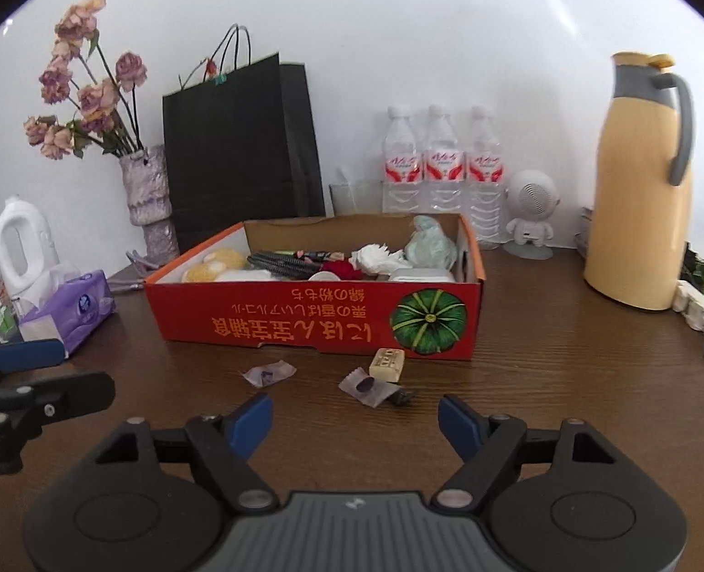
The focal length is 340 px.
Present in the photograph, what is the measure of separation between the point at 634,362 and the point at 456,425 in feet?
0.821

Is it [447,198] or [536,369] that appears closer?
[536,369]

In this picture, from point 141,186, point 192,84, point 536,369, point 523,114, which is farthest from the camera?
point 141,186

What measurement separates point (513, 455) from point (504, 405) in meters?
0.166

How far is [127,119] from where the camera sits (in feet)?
1.702

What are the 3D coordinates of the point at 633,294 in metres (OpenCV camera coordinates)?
(0.332, 0.001, 0.300)

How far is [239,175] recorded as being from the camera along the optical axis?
0.492m

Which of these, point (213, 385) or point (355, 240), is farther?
point (355, 240)

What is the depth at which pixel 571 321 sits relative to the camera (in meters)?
0.298

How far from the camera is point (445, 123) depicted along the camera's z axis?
18.10 inches

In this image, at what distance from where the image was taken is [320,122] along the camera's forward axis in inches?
21.12

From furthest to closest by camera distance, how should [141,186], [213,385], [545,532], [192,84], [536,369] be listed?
[141,186] > [192,84] > [213,385] > [536,369] > [545,532]

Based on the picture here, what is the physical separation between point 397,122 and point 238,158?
249 mm

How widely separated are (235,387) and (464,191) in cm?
41.6

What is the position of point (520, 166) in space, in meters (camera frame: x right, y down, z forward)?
(0.272, -0.201, 0.481)

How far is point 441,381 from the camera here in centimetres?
24.5

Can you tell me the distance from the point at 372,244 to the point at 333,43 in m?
0.368

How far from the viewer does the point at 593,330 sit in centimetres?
27.8

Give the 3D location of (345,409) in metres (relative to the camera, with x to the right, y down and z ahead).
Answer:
(-0.005, 0.087, 0.229)

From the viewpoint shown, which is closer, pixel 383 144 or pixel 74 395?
pixel 74 395

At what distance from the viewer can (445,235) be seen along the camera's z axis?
44.3 centimetres

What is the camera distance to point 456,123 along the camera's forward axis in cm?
46.6

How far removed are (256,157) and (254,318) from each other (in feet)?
0.962
